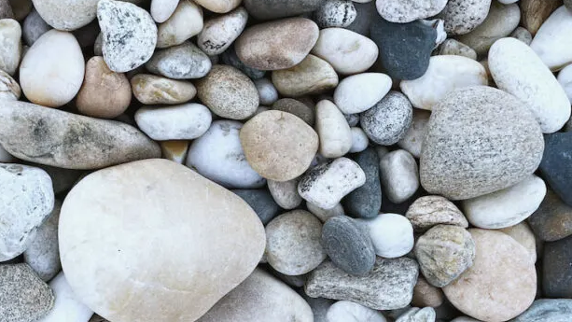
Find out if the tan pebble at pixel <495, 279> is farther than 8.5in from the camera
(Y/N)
Y.

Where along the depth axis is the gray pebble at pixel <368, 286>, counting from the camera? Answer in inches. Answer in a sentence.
The camera sees the gray pebble at pixel <368, 286> at a depth of 11.6in.

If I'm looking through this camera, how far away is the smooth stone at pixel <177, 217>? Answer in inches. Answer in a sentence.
The range from the camera to the smooth stone at pixel <177, 217> is 10.8in.

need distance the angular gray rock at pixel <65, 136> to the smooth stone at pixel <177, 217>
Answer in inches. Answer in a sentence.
Going straight from the angular gray rock at pixel <65, 136> to the smooth stone at pixel <177, 217> covers 2.0in.

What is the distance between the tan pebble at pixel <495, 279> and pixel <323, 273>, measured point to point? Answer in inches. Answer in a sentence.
The distance separating the tan pebble at pixel <495, 279> and pixel <323, 273> is roughly 2.7in.

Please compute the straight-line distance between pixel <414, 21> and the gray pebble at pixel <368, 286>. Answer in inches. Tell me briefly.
Straight-line distance, pixel <414, 21> to the gray pebble at pixel <368, 286>: 4.1in.

